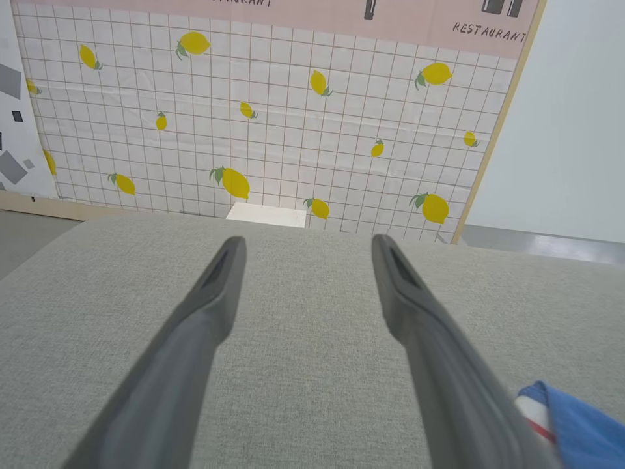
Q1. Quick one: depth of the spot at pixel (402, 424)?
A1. 21.4 cm

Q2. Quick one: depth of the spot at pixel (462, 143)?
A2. 86.6 cm

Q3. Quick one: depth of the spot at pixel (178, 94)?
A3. 80.5 cm

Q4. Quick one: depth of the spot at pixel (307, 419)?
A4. 21.0 cm

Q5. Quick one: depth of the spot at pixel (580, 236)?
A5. 121.1 cm

